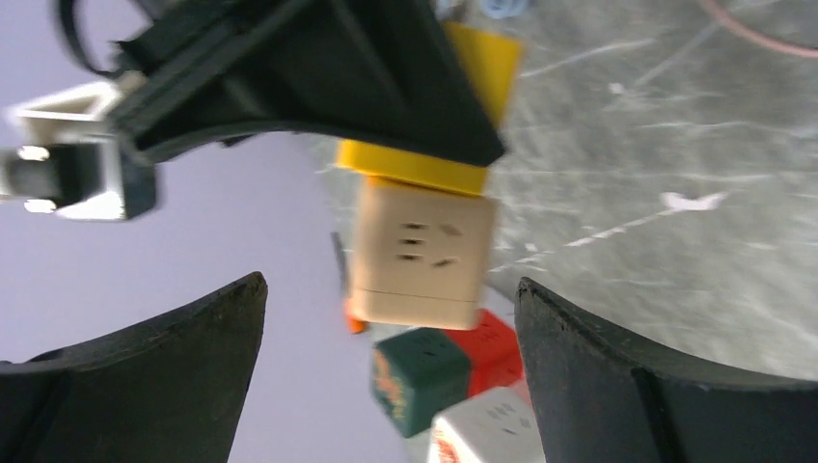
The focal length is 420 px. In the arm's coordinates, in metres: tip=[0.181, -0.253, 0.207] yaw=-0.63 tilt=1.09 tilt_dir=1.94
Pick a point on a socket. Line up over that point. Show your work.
Socket: pixel (424, 227)
Going straight down, the gripper lands at: (467, 261)
Offset right in the picture: about -0.010 m
Offset up in the picture: about 0.014 m
Picture right, in the arm's axes = (cos(yaw), sin(yaw)) = (cos(-0.63), sin(-0.63)) = (0.808, -0.589)
Picture up, in the arm's axes = (-sin(yaw), cos(yaw)) = (0.589, 0.808)
Move = offset right * picture right + offset up * picture up = -0.010 * (0.808, -0.589) + 0.014 * (0.589, 0.808) = (0.000, 0.017) m
Target = tip + move = (0.181, -0.253) + (0.000, 0.017) = (0.181, -0.236) m
Length of the move = sqrt(0.000^2 + 0.017^2) = 0.017 m
Lined up before moving (within 0.02 m)? 0.017 < 0.02, so yes
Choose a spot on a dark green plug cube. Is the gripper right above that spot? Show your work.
Dark green plug cube: pixel (422, 366)
Going straight down, the gripper lands at: (467, 261)
Offset right in the picture: about -0.081 m
Offset up in the picture: about -0.123 m
Picture right, in the arm's axes = (cos(yaw), sin(yaw)) = (cos(-0.63), sin(-0.63)) = (0.808, -0.589)
Picture up, in the arm's axes = (-sin(yaw), cos(yaw)) = (0.589, 0.808)
Move = offset right * picture right + offset up * picture up = -0.081 * (0.808, -0.589) + (-0.123) * (0.589, 0.808) = (-0.138, -0.052) m
Target = tip + move = (0.181, -0.253) + (-0.138, -0.052) = (0.043, -0.305) m
Length of the move = sqrt((-0.138)^2 + (-0.052)^2) = 0.147 m
Lined up (within 0.02 m)? 0.147 >= 0.02, so no
